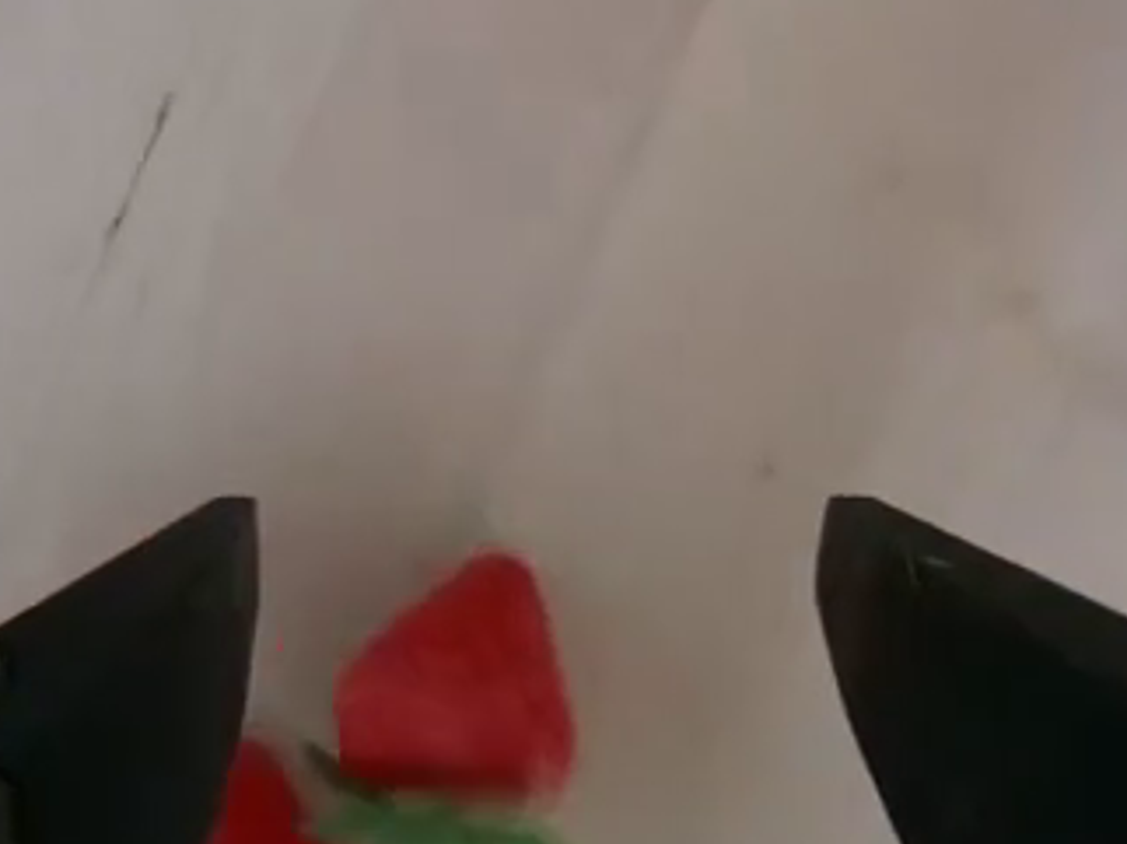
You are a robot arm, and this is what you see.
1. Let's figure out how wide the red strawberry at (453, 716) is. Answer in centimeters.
Width-wise, the red strawberry at (453, 716) comes in at 2.7 cm.
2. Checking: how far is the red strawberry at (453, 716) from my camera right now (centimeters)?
The red strawberry at (453, 716) is at a depth of 13.6 cm.
